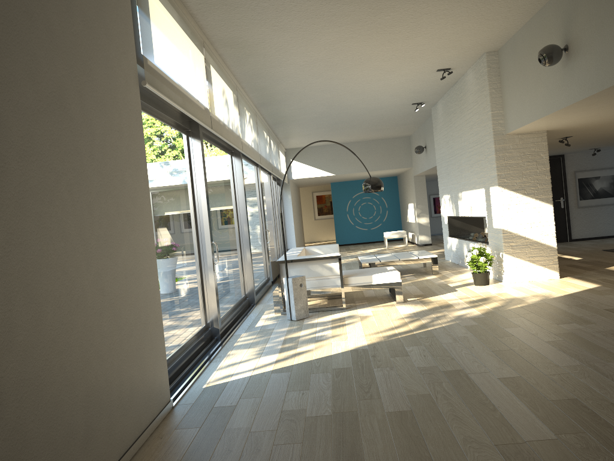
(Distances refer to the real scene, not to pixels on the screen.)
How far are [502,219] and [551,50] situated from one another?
2585 mm

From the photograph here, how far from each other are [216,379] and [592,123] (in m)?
5.61

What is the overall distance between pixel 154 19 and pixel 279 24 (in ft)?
5.84

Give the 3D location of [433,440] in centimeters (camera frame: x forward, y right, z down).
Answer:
(258, 61, 105)

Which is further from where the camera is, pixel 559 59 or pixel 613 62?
pixel 559 59

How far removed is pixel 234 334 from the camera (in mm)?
5465

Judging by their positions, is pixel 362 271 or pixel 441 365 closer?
pixel 441 365

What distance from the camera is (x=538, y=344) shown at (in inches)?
159

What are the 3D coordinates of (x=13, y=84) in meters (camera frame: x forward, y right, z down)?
(1.99, -1.10, -0.52)

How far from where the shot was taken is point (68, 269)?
7.43ft

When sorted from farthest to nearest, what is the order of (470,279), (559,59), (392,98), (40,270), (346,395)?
(392,98) > (470,279) > (559,59) > (346,395) > (40,270)

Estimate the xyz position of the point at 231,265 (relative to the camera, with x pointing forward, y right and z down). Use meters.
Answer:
(6.47, -0.92, 0.50)

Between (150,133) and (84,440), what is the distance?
2.55m

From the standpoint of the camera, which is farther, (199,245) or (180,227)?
(199,245)

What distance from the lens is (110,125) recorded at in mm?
2852

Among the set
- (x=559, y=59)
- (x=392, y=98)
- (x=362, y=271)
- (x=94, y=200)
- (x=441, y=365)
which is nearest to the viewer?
(x=94, y=200)

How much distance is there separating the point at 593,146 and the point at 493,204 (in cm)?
447

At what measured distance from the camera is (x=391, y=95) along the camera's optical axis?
9.07 metres

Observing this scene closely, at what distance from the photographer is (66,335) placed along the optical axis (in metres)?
2.20

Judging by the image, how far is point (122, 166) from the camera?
2972mm

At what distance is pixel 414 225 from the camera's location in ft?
50.3

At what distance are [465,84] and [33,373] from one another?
748cm

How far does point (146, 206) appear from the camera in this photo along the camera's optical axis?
330 cm
